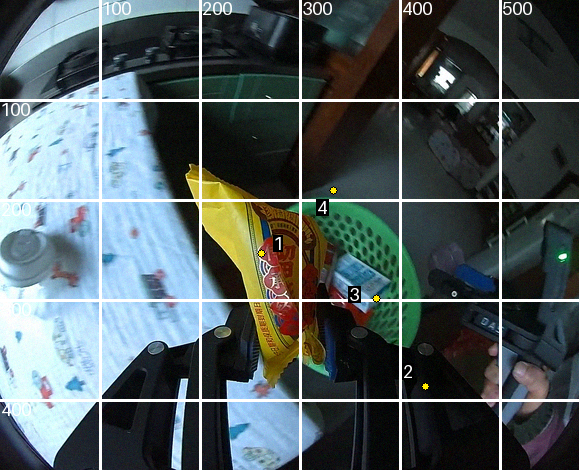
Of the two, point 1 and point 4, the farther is point 4.
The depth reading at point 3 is 35.1 cm.
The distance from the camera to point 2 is 4.6 cm.
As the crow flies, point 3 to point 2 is 32.9 cm.
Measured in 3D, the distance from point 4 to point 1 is 148.6 cm.
